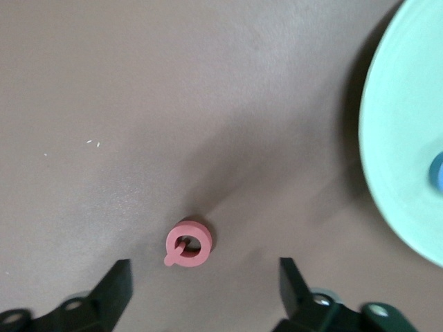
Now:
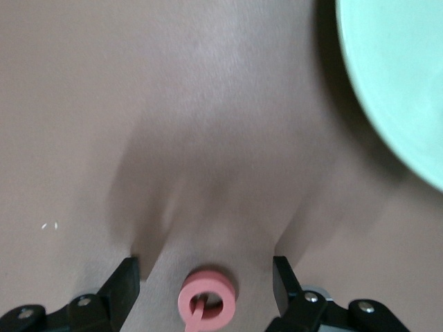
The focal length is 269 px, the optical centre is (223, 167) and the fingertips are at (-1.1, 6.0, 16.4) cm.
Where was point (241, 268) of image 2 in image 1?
[223, 229]
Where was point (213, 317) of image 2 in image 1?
[190, 256]
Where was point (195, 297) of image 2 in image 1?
[181, 237]
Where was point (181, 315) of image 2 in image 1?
[166, 246]
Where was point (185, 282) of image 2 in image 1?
[177, 224]
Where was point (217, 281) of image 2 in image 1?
[201, 232]
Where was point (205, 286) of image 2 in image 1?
[191, 232]
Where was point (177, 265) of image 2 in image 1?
[177, 209]
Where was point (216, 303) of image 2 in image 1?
[195, 248]
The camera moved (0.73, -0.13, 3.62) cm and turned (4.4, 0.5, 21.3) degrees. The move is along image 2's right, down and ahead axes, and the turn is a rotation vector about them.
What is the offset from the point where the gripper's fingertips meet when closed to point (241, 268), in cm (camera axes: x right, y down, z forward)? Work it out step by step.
In image 1: (223, 229)
Lens distortion: small
Without the rotation = (223, 229) rotated by (-4.4, -0.5, -21.3) degrees = (248, 247)
Parallax in y = 247 - 268 = -21 px
Pixels from centre = 247 - 167 = 80 px
Depth = (focal length × move down - pixels from centre × move ahead) / parallax = (269 × (-0.13) - 80 × 3.62) / (-21) = (-34.97 - 289.6) / (-21) = -324.57 / (-21) = 15.5 cm
Right of the camera = (x - centre x) × depth / focal length = (241 - 223) × 15.5 / 269 = 1.0 cm
Down from the camera = (y - centre y) × depth / focal length = (268 - 167) × 15.5 / 269 = 5.8 cm
From the fingertips = (right, down, depth) - fingertips = (1.0, 5.8, 15.5) - (-1.1, 6.0, 16.4) = (2.1, -0.2, -0.9) cm
Would the fingertips close on that exact spot? maybe
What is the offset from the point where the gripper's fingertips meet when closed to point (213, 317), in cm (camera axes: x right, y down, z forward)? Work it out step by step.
In image 1: (190, 256)
Lens distortion: small
Without the rotation = (190, 256) rotated by (-4.4, -0.5, -21.3) degrees = (226, 286)
Parallax in y = 286 - 317 = -31 px
Pixels from centre = 286 - 167 = 119 px
Depth = (focal length × move down - pixels from centre × move ahead) / parallax = (269 × (-0.13) - 119 × 3.62) / (-31) = (-34.97 - 430.78) / (-31) = -465.75 / (-31) = 15.0 cm
Right of the camera = (x - centre x) × depth / focal length = (213 - 223) × 15.0 / 269 = -0.6 cm
Down from the camera = (y - centre y) × depth / focal length = (317 - 167) × 15.0 / 269 = 8.4 cm
From the fingertips = (right, down, depth) - fingertips = (-0.6, 8.4, 15.0) - (-1.1, 6.0, 16.4) = (0.5, 2.4, -1.4) cm
Would the fingertips close on that exact spot? no
